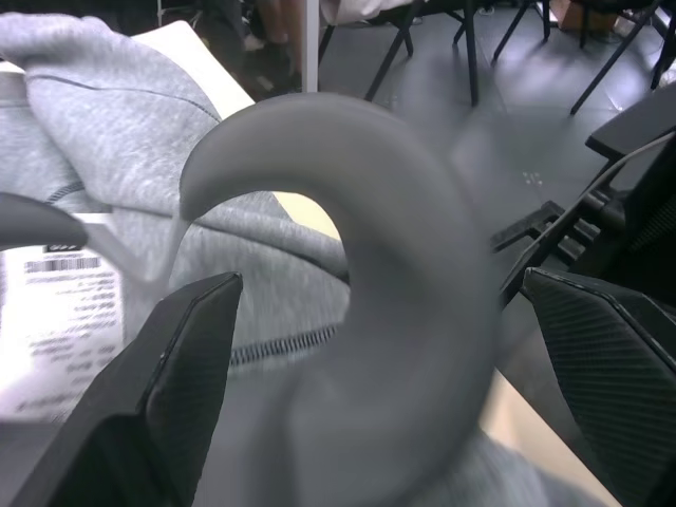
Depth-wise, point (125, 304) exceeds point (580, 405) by 8 cm.
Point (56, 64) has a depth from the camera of 25 cm.
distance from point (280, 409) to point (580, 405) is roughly 8 cm
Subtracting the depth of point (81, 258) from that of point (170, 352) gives -10 cm.
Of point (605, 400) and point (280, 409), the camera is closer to point (605, 400).
